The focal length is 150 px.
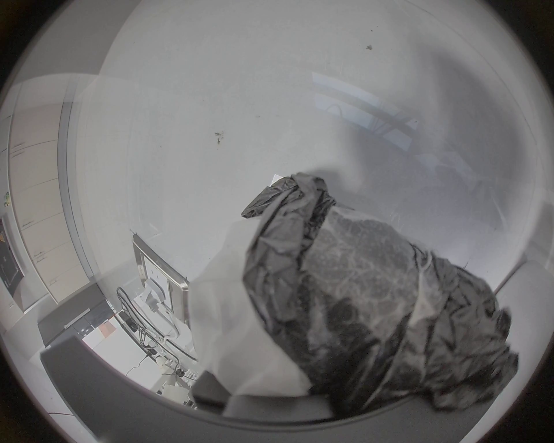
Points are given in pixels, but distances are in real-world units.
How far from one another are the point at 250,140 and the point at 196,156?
0.056m

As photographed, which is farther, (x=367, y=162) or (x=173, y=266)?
(x=173, y=266)

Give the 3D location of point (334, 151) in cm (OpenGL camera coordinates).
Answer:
(3.8, 4.5, -8.7)

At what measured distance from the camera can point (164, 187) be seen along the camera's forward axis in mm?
143

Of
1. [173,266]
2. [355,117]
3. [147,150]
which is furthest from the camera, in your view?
[173,266]

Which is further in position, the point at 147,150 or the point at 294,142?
the point at 147,150

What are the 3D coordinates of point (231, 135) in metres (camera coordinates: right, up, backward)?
(-0.035, 0.066, -0.104)

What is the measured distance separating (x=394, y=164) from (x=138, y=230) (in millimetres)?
324

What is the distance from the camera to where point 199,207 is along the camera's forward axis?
133 mm

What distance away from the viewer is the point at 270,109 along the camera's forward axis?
3.55 inches

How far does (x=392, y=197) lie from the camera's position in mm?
83

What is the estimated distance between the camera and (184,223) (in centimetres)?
14.6

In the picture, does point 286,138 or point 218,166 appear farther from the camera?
point 218,166

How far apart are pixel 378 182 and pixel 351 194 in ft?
0.064

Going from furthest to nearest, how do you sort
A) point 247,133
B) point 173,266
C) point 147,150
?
point 173,266, point 147,150, point 247,133

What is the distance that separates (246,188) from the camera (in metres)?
0.113

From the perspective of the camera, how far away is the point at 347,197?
9.3cm

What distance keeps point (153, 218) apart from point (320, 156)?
8.24 inches

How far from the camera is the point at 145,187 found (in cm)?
15.6

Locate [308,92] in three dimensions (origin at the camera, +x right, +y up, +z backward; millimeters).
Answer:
(22, 87, -80)

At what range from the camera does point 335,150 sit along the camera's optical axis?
0.285ft

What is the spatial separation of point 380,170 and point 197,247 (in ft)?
0.585
